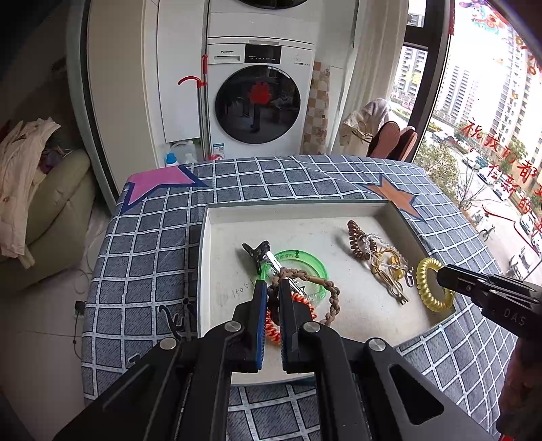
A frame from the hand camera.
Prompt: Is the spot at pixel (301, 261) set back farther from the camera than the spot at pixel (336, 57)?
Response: No

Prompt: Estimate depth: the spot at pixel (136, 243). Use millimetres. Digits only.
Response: 252

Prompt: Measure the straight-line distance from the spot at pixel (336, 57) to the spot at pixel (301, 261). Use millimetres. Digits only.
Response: 1474

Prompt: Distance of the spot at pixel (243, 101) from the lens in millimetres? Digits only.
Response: 980

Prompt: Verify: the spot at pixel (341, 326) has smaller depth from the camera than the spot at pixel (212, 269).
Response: Yes

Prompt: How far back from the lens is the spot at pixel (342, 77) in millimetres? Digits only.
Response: 1121

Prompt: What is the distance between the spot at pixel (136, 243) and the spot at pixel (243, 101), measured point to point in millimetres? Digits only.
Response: 1031

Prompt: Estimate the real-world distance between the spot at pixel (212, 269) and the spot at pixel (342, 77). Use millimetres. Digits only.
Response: 1545

